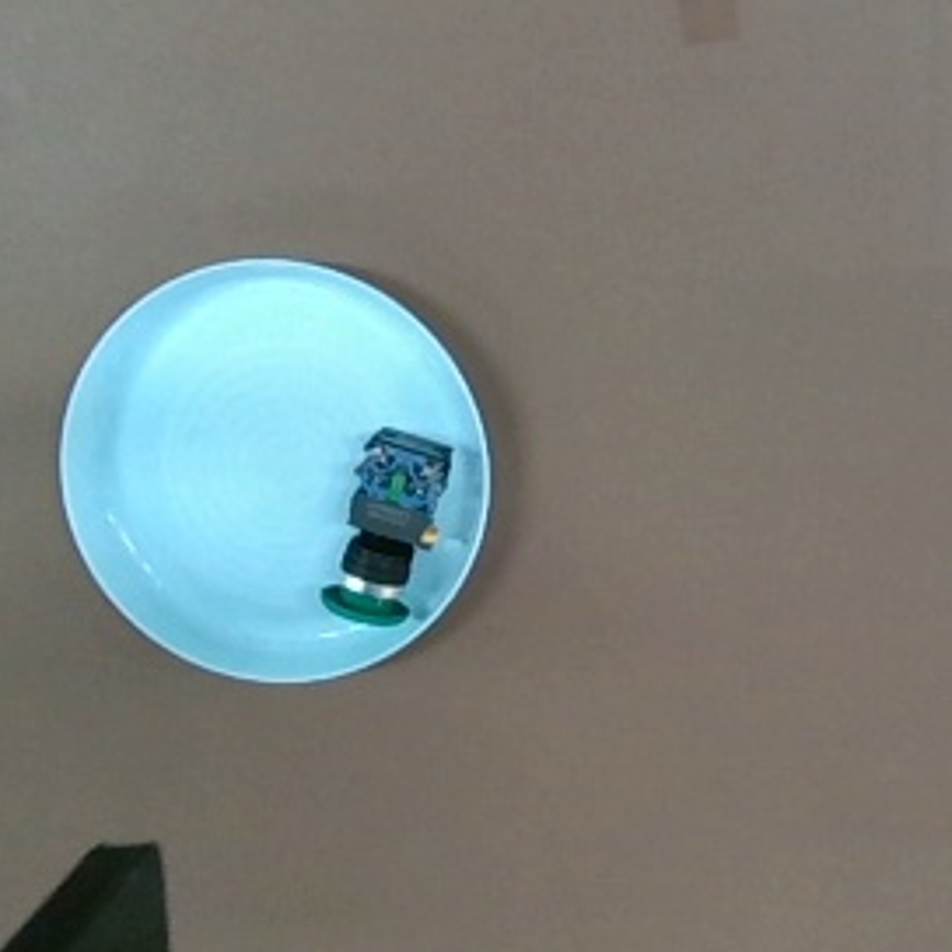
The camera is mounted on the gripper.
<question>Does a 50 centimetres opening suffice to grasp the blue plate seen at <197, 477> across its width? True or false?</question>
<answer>true</answer>
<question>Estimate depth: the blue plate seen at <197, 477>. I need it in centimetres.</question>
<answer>~59.2 centimetres</answer>
